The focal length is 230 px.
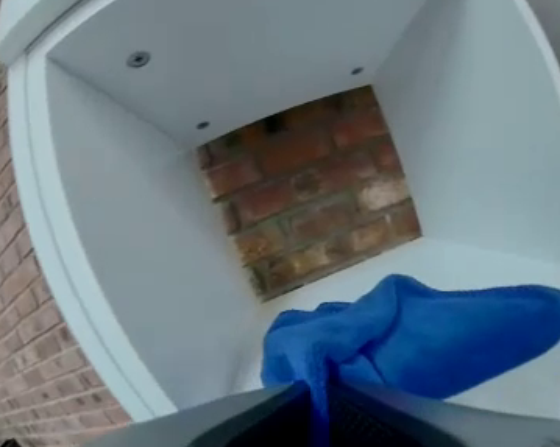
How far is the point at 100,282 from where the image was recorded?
0.091m

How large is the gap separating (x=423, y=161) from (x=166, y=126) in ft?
0.921

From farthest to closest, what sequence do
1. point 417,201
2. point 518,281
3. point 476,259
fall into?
point 417,201 > point 476,259 > point 518,281

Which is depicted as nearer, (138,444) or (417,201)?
(138,444)

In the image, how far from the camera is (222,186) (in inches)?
15.65

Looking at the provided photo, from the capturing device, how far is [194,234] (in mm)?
218

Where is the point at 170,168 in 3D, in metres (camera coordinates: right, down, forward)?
(-0.106, -0.055, 0.227)

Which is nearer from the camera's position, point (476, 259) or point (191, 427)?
point (191, 427)

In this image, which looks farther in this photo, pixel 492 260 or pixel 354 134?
pixel 354 134

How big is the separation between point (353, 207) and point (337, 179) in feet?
0.176

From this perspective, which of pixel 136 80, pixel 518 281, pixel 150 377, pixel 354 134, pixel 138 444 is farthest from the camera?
pixel 354 134

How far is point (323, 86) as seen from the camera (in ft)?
0.896

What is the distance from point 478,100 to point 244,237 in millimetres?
355

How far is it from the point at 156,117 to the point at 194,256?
13.3cm

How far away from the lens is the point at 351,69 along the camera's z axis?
0.248 metres

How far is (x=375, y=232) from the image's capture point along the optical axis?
0.388 metres

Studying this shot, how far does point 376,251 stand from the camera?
391mm

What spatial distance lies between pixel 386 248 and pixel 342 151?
0.183m

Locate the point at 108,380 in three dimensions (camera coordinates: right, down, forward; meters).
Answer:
(-0.087, 0.071, 0.087)

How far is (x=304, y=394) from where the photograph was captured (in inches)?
3.39

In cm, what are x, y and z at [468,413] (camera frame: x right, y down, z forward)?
(5.9, 5.8, 4.4)

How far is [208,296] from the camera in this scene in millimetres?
184

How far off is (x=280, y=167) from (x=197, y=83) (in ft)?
0.706
